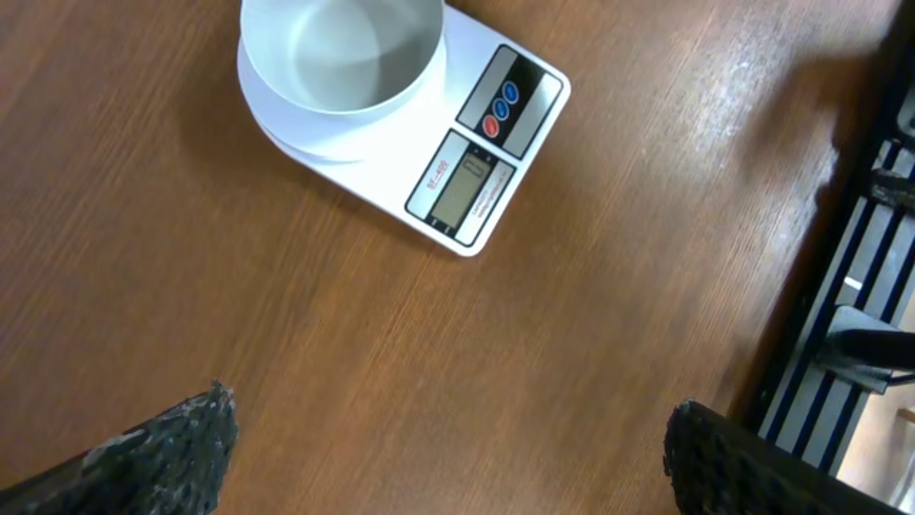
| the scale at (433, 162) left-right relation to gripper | Left. |
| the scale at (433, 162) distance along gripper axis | 25.3 cm. |
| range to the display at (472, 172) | 33.0 cm. |
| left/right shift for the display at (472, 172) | Right 1.0 cm. |
